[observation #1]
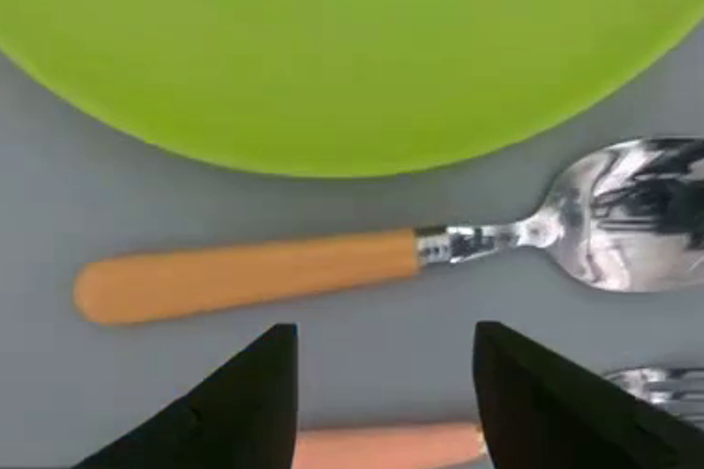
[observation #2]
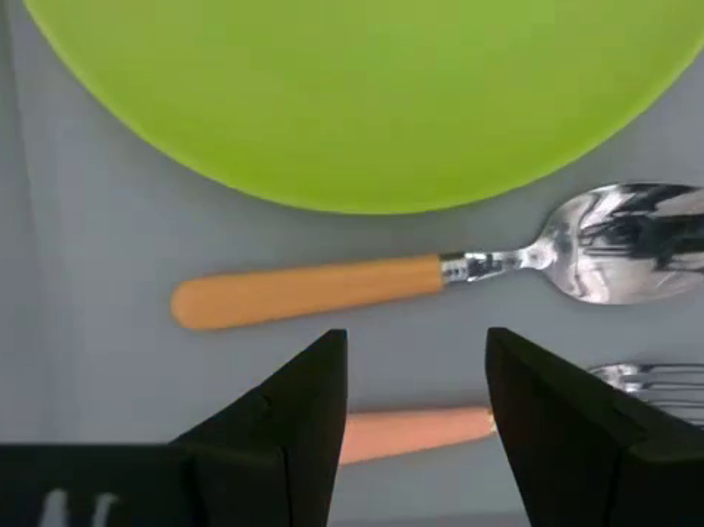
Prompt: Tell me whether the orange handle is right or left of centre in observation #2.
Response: left

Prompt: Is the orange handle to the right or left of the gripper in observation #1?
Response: left

